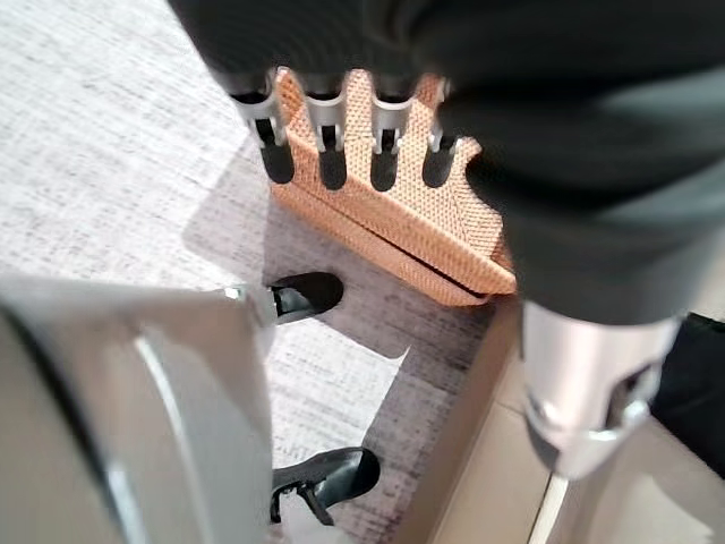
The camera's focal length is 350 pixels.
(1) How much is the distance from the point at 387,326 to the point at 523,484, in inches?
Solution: 12.7 inches.
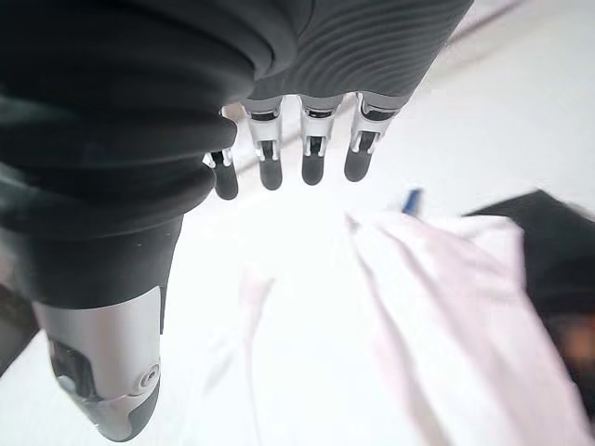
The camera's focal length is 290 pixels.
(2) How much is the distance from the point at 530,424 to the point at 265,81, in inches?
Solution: 10.3 inches.
